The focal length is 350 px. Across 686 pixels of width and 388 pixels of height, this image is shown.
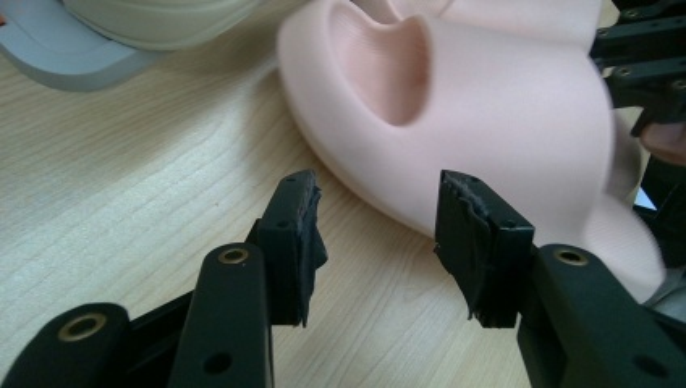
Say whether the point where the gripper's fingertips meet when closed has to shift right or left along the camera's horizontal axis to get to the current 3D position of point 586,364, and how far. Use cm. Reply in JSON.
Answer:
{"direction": "right", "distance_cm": 2.5}

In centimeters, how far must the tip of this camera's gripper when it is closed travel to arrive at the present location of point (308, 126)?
6.3

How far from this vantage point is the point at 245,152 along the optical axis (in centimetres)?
16.9

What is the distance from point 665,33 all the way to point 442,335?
0.194 metres

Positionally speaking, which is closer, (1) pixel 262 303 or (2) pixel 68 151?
(1) pixel 262 303

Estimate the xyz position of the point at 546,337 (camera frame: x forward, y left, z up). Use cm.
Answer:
(6.6, -3.9, -2.7)

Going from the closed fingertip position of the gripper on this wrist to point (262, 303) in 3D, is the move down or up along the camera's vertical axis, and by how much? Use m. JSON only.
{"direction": "down", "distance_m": 0.017}

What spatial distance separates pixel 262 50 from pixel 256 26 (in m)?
0.016

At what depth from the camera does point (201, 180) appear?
157mm

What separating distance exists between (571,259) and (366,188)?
3.98 inches

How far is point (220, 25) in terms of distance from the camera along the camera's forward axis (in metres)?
0.148

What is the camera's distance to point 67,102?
0.143 meters

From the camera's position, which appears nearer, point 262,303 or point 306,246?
point 262,303

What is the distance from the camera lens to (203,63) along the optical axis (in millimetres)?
173

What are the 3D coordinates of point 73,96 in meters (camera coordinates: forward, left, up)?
(0.144, 0.112, 0.041)

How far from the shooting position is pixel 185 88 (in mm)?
166

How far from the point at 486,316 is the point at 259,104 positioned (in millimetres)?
147

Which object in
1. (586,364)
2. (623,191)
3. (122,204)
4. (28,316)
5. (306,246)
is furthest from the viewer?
(623,191)

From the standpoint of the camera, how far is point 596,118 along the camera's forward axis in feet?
0.517

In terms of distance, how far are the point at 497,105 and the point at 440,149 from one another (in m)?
0.033

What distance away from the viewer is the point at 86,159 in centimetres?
14.0

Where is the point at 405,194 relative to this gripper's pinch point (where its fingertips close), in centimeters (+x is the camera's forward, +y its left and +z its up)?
(4.9, -1.8, 0.2)

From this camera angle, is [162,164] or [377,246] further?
[377,246]

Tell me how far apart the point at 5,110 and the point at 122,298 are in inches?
3.32

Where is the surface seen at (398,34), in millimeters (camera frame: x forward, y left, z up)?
(176, -28, 80)

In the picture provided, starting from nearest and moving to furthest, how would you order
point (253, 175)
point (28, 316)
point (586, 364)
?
point (586, 364) < point (28, 316) < point (253, 175)

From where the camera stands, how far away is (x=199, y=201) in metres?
0.154
